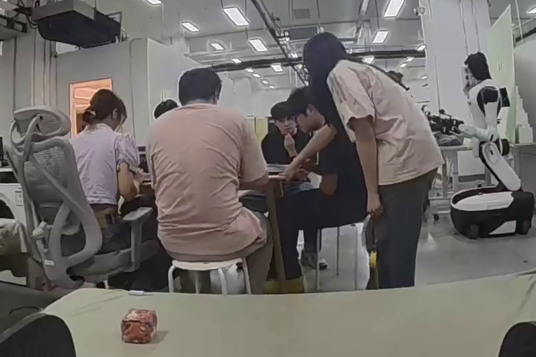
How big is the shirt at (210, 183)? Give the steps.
Physical span ≈ 64.1 cm
Edge pixels: (200, 104), (220, 258)
Apparent span = √((220 - 200)² + (258 - 104)²) = 155 px
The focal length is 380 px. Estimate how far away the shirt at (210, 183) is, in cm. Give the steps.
Depth = focal length × physical span / apparent span = 380 × 64.1 / 155 = 157.1 cm
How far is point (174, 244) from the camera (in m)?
1.513
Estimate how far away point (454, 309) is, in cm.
87.2
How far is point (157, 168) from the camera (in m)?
1.534
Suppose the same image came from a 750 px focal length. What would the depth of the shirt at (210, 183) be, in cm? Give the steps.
Depth = focal length × physical span / apparent span = 750 × 64.1 / 155 = 310.2 cm
